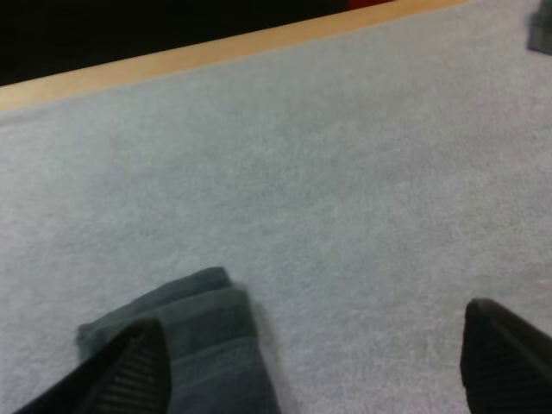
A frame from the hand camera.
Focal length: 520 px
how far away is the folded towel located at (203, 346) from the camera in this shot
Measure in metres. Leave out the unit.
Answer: 0.417
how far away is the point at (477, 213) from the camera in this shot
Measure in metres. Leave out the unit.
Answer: 0.502
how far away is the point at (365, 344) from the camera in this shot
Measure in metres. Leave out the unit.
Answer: 0.438
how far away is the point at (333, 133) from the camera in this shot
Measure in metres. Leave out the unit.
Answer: 0.565
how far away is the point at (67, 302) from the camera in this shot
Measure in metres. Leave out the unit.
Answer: 0.474
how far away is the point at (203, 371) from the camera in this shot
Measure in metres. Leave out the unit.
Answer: 0.408
